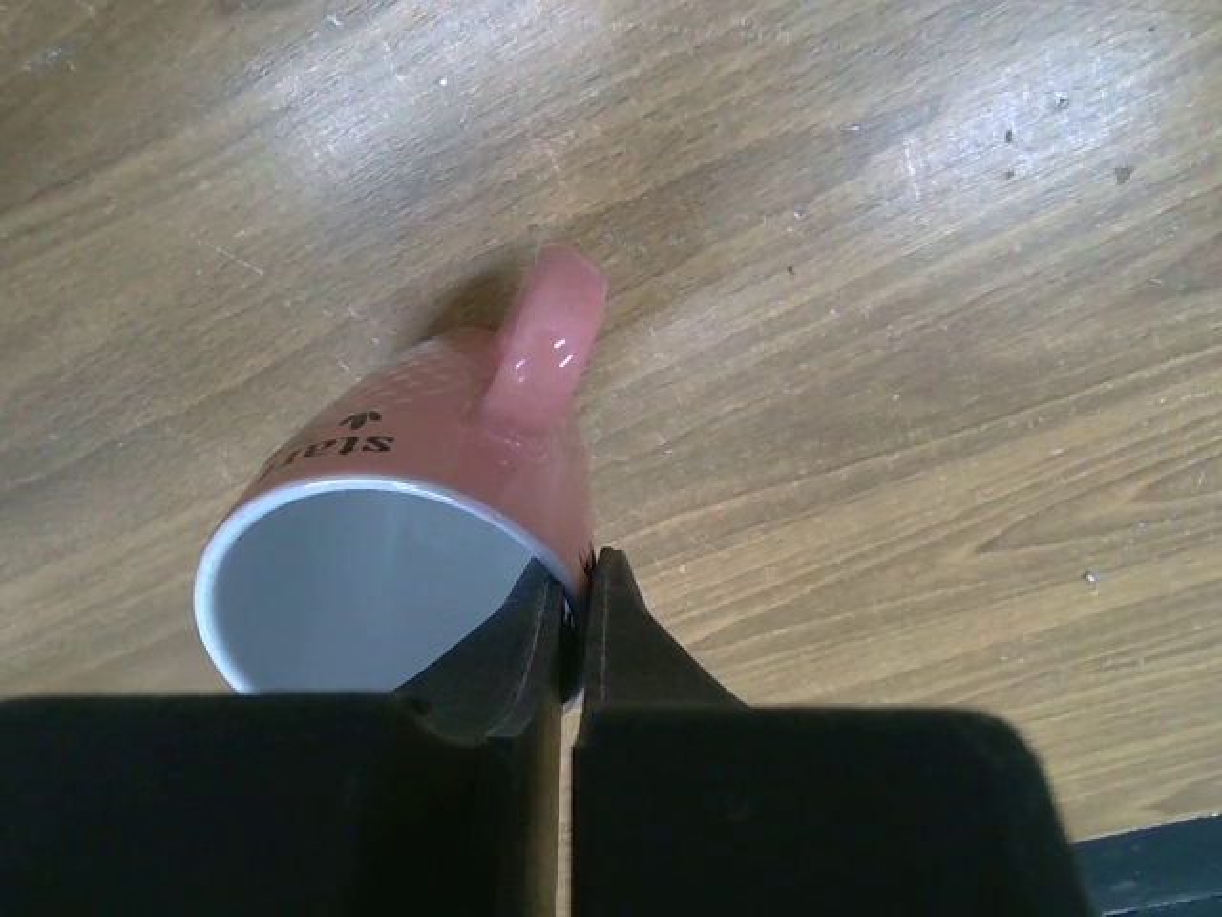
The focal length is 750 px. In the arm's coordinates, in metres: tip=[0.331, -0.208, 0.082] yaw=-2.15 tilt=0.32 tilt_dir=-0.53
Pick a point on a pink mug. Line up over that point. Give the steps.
Pink mug: at (388, 530)
Where the gripper would land: (596, 412)
Gap right in the image: about -0.042 m
Gap up in the image: about 0.000 m
Image right, in the arm's axes = (cos(yaw), sin(yaw)) = (cos(-2.15), sin(-2.15)) = (-0.547, -0.837)
Image up, in the arm's axes = (-sin(yaw), cos(yaw)) = (0.837, -0.547)
Move = gap right * image right + gap up * image up = -0.042 * (-0.547, -0.837) + 0.000 * (0.837, -0.547) = (0.023, 0.035) m
Target = tip + move = (0.331, -0.208) + (0.023, 0.035) = (0.354, -0.173) m
Distance to move = sqrt(0.023^2 + 0.035^2) = 0.042 m
Already lined up (within 0.02 m)? 0.042 >= 0.02, so no
